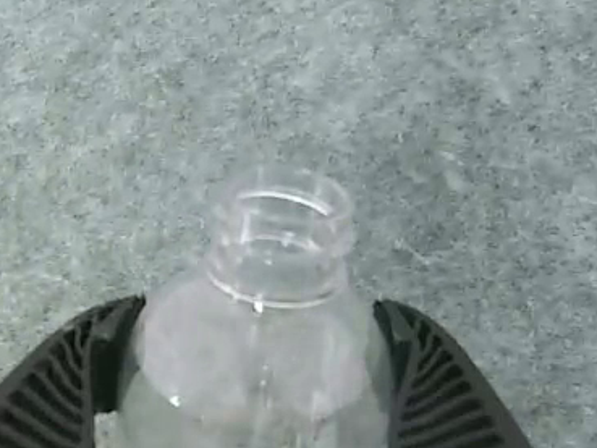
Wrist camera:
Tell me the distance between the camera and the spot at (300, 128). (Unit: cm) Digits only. 25.9
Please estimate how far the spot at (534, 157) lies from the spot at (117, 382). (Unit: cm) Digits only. 16.2
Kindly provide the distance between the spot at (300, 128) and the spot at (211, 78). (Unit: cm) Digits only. 4.3
